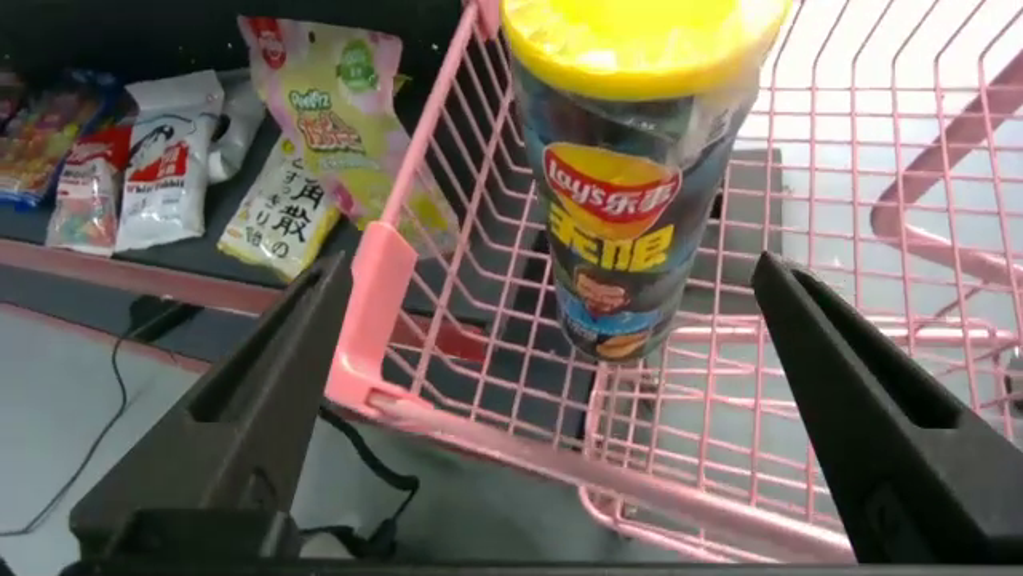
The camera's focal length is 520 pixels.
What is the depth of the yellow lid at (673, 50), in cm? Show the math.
Actual size ~ 5.6 cm
Edge pixels: (512, 50), (766, 50)
Apparent size = 766 - 512 = 254 px
Distance from the camera = focal length * actual size / apparent size = 520 * 5.6 / 254 = 11.5 cm
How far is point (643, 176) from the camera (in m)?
0.140
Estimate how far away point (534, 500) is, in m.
0.916
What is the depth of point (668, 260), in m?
0.187
